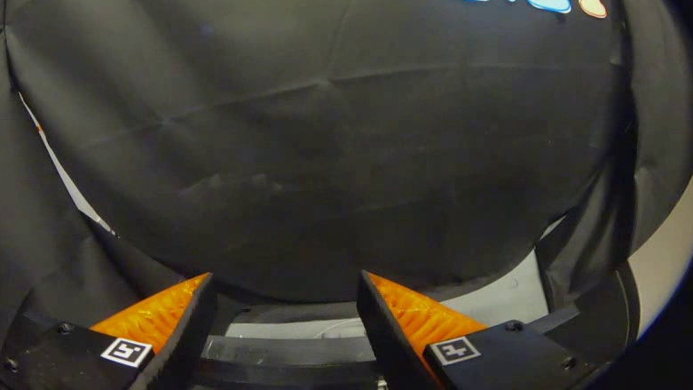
**Question:** What's the depth of the spot at [473, 284] in this frame?
A. 243 centimetres B. 160 centimetres C. 371 centimetres D. 105 centimetres
**Answer:** D.

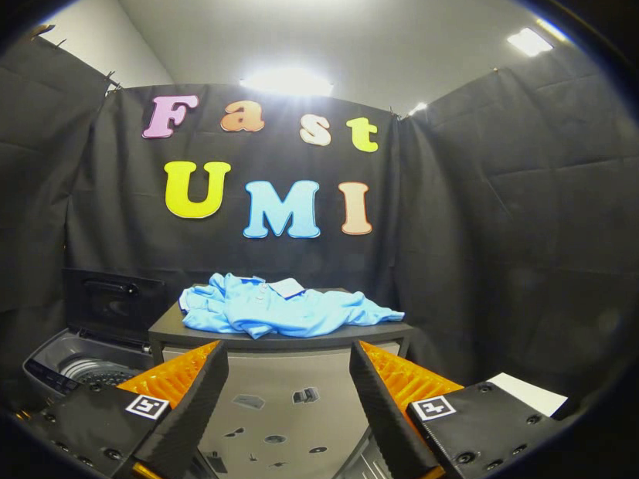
**Question:** What's the depth of the crumpled light-blue polo shirt at [282, 313] in this frame?
A. 20 centimetres B. 12 centimetres C. 33 centimetres
**Answer:** C.

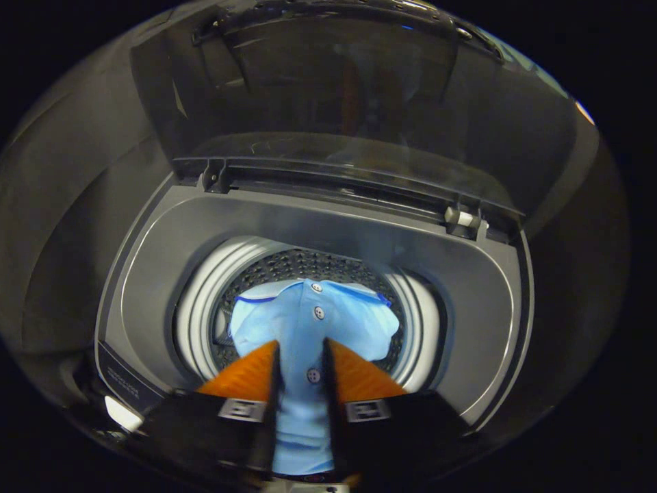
**Question:** What's the depth of the grey top deck at [467, 294] in this frame?
A. 3 centimetres B. 6 centimetres C. 18 centimetres D. 10 centimetres
**Answer:** C.

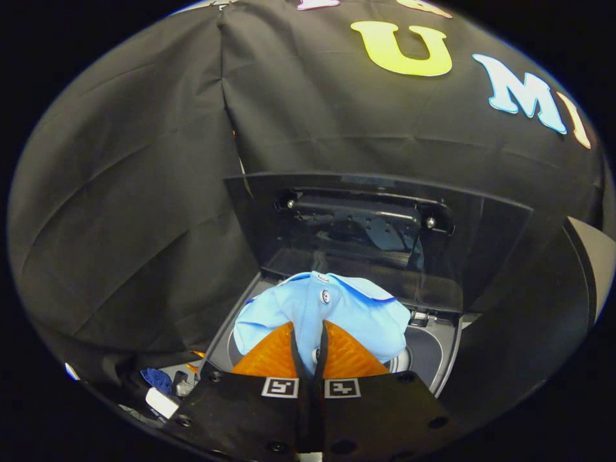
**Question:** What's the depth of the spot at [471, 136] in this frame?
A. 27 centimetres B. 16 centimetres C. 80 centimetres D. 47 centimetres
**Answer:** D.

